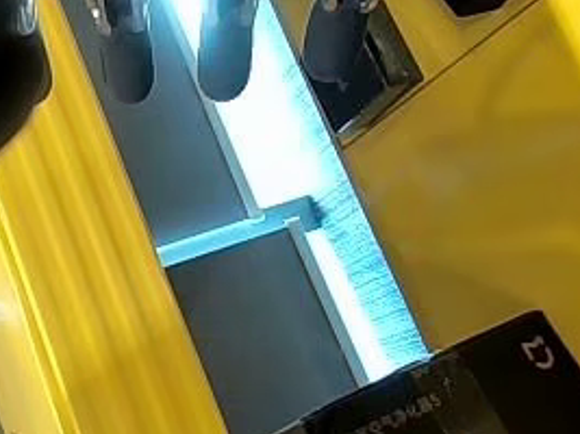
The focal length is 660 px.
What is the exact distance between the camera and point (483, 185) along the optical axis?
0.59m

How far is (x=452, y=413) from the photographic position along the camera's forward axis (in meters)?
0.56

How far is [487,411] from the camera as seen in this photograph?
57.0 cm

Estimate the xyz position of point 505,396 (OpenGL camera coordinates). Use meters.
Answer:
(0.172, -0.145, -0.582)

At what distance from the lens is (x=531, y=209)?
56.6 cm

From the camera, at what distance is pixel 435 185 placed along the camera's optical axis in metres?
0.64

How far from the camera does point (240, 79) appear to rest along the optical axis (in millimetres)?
167

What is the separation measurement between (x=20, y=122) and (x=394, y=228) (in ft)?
2.17

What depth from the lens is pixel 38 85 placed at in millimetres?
63

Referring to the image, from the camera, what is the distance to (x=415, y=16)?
0.60 m

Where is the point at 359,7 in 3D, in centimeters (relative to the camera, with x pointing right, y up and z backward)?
(1.5, 4.6, -14.5)

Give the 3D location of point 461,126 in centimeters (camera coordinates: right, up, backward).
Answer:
(14.5, 7.9, -59.6)

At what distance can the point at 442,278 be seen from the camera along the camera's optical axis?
664mm

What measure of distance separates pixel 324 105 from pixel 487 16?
218mm
